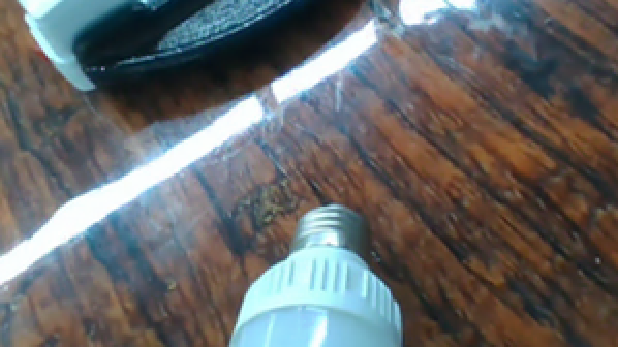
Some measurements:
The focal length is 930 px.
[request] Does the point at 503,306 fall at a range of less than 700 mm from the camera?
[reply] yes
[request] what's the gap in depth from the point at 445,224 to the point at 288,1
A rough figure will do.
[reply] 52 mm
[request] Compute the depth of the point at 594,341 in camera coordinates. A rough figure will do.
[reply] 278 mm
